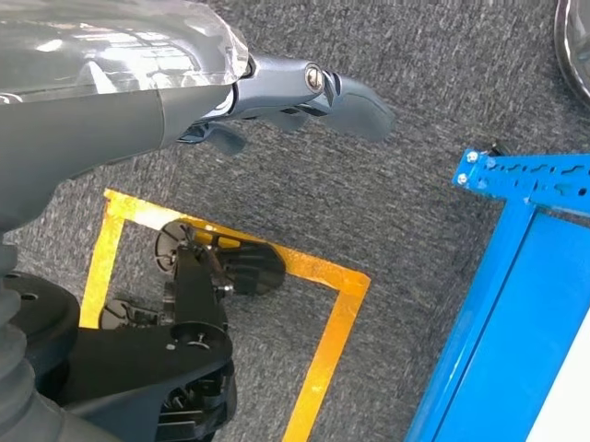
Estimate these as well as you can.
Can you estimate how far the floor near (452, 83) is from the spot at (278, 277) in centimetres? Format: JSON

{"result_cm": 31.7}

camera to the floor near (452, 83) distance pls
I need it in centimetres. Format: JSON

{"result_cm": 47.9}

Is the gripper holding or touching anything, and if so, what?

The gripper does not appear to be holding or touching anything.

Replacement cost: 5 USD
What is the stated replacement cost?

The stated replacement cost is 5 USD.

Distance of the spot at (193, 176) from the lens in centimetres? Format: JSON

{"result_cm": 51.0}

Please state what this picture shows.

The picture shows a grey robotic arm and hand above a carpeted floor, with a black wheeled base over yellow-orange tape and a blue structure at the right.

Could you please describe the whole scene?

The view looks down on a grey carpeted floor, with a grey robotic hand and a forearm covered in clear plastic at the upper left. Below it, a black base with wheels stands within an outline of yellow-orange tape. A blue frame with a perforated bar and a white surface occupies the lower right, and part of a shiny, curved object is visible at the upper right.

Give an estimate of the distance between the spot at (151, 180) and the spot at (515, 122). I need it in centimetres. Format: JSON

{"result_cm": 45.6}

